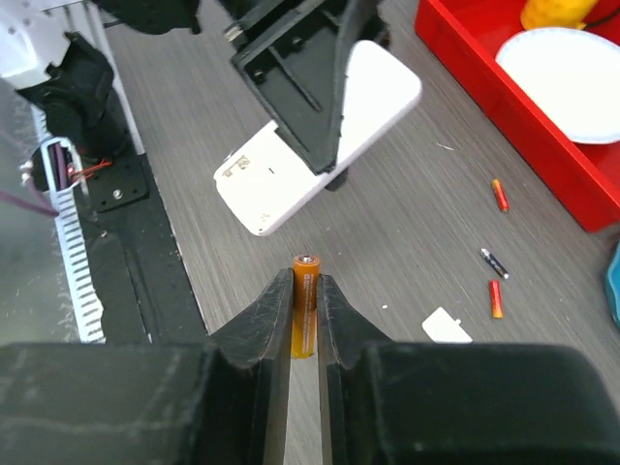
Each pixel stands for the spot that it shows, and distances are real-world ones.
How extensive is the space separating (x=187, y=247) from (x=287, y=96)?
291 millimetres

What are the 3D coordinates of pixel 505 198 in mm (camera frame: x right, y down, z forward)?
(242, -43, 472)

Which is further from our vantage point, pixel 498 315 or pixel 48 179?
pixel 48 179

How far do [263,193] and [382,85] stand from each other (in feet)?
0.293

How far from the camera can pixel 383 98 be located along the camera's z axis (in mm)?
209

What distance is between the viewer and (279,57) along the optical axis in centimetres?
21.0

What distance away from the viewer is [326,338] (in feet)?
0.271

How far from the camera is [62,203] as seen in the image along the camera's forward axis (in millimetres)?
474

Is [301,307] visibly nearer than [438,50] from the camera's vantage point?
Yes

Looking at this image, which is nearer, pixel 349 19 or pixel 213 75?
pixel 349 19

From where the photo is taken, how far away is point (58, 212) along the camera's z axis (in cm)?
46.8

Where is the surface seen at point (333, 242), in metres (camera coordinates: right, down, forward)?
(0.027, 0.012, 0.456)

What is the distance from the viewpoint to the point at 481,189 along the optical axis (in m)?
0.485

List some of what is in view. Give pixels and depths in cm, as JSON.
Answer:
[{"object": "remote control", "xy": [266, 186], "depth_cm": 21.8}]

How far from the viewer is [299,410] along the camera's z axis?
15.12 inches

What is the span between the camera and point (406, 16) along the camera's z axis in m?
0.611

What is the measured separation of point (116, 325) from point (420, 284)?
0.343m

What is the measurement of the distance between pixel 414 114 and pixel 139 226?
0.395 m
